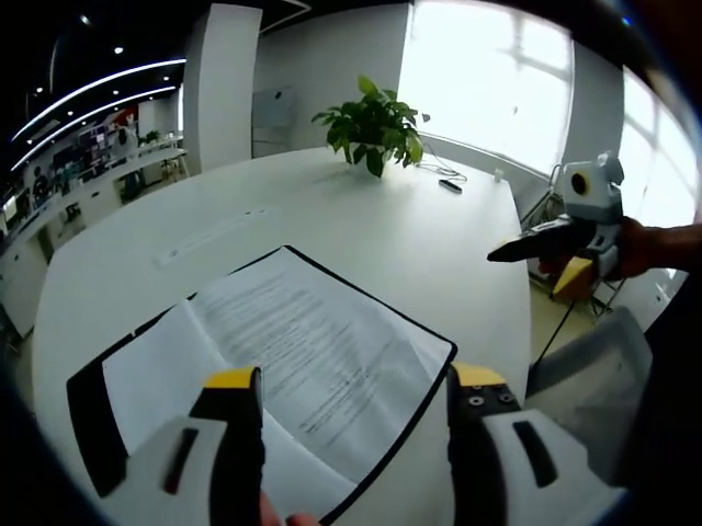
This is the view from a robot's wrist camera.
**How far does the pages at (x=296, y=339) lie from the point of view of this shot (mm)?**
Around 242 millimetres

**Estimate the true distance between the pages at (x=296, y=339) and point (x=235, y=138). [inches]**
Around 114.8 inches

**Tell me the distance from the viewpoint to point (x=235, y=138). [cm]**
Around 225.0 centimetres

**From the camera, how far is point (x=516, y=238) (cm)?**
Around 21.7 centimetres

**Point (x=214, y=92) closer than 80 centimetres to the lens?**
No

